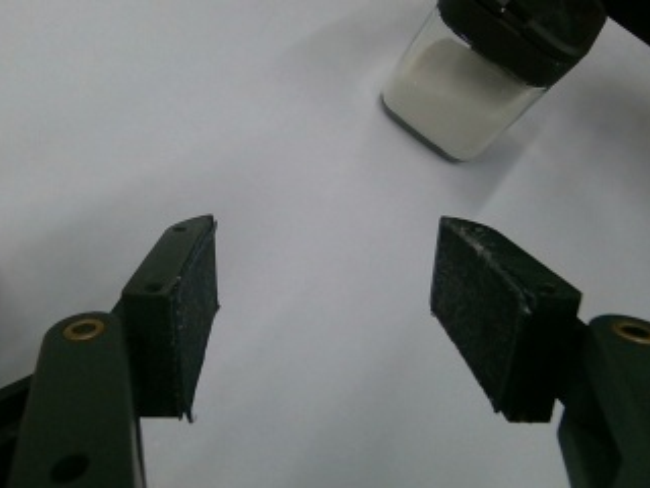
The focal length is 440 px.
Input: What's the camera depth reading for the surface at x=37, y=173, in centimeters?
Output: 18.2 centimeters.
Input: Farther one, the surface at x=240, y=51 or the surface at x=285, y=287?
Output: The surface at x=240, y=51.
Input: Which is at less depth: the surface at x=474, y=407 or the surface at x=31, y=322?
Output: The surface at x=31, y=322.
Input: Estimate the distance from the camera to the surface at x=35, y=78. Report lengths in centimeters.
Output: 20.2 centimeters.
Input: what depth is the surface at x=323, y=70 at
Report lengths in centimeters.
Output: 27.7 centimeters.
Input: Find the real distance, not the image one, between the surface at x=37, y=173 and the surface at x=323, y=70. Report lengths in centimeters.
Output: 17.5 centimeters.
